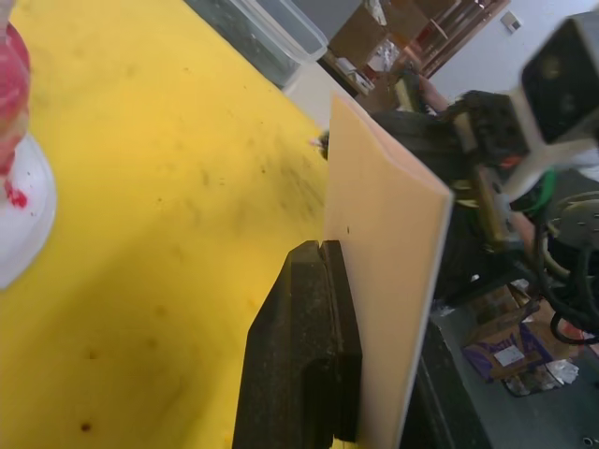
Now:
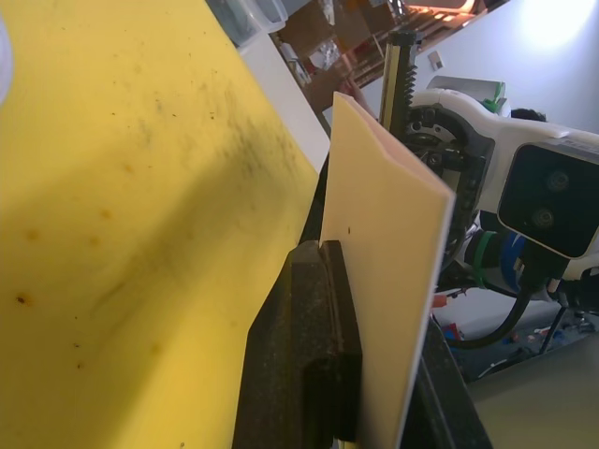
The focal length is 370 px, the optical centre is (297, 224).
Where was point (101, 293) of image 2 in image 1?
[163, 398]
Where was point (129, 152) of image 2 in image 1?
[179, 238]
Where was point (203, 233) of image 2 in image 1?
hidden
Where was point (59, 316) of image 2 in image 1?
[122, 435]
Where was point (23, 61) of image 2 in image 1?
[71, 181]
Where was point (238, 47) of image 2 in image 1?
[282, 88]
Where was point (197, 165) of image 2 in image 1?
[252, 227]
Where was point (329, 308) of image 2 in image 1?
on the gripper
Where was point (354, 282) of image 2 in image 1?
on the gripper
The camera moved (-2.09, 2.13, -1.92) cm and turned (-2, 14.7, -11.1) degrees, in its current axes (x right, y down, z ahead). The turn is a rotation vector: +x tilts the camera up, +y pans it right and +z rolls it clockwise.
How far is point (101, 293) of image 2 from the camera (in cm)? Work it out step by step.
Match in image 1: (163, 398)
Lens distortion: small
Corrected for the turn = (163, 398) rotated by (2, -14.7, 11.1) degrees = (9, 365)
Parallax in x = 9 − 101 = -92 px
Pixels from centre = 9 − 297 = -288 px
Depth = (focal length × move right − pixels from centre × move ahead) / parallax = (370 × (-2.09) − (-288) × (-1.92)) / (-92) = (-773.3 − 552.96) / (-92) = -1326.26 / (-92) = 14.4 cm
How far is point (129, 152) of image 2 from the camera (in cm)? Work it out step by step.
Match in image 1: (179, 238)
Lens distortion: small
Corrected for the turn = (179, 238) rotated by (2, -14.7, 11.1) degrees = (64, 190)
Parallax in x = 64 − 129 = -65 px
Pixels from centre = 64 − 297 = -233 px
Depth = (focal length × move right − pixels from centre × move ahead) / parallax = (370 × (-2.09) − (-233) × (-1.92)) / (-65) = (-773.3 − 447.36) / (-65) = -1220.66 / (-65) = 18.8 cm
